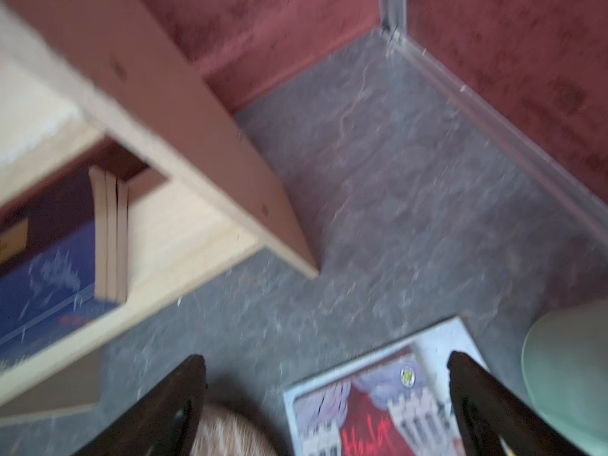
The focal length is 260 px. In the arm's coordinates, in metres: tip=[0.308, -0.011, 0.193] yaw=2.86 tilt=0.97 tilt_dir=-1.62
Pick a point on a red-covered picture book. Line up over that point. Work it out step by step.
Red-covered picture book: pixel (376, 410)
Going straight down, the gripper lands at: (382, 366)
Offset right in the picture: about -0.009 m
Offset up in the picture: about -0.035 m
Picture right, in the arm's axes = (cos(yaw), sin(yaw)) = (cos(2.86), sin(2.86)) = (-0.961, 0.278)
Picture up, in the arm's axes = (-sin(yaw), cos(yaw)) = (-0.278, -0.961)
Move = offset right * picture right + offset up * picture up = -0.009 * (-0.961, 0.278) + (-0.035) * (-0.278, -0.961) = (0.018, 0.031) m
New position = tip + move = (0.308, -0.011) + (0.018, 0.031) = (0.326, 0.020) m
Distance to move = sqrt(0.018^2 + 0.031^2) = 0.036 m
Lined up already (within 0.02 m)? 0.036 >= 0.02, so no
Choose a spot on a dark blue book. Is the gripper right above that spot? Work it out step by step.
Dark blue book: pixel (29, 285)
Going straight down, the gripper lands at: (382, 366)
Offset right in the picture: about -0.275 m
Offset up in the picture: about 0.055 m
Picture right, in the arm's axes = (cos(yaw), sin(yaw)) = (cos(2.86), sin(2.86)) = (-0.961, 0.278)
Picture up, in the arm's axes = (-sin(yaw), cos(yaw)) = (-0.278, -0.961)
Move = offset right * picture right + offset up * picture up = -0.275 * (-0.961, 0.278) + 0.055 * (-0.278, -0.961) = (0.249, -0.129) m
New position = tip + move = (0.308, -0.011) + (0.249, -0.129) = (0.557, -0.140) m
Distance to move = sqrt(0.249^2 + (-0.129)^2) = 0.280 m
Lined up (within 0.02 m)? 0.280 >= 0.02, so no
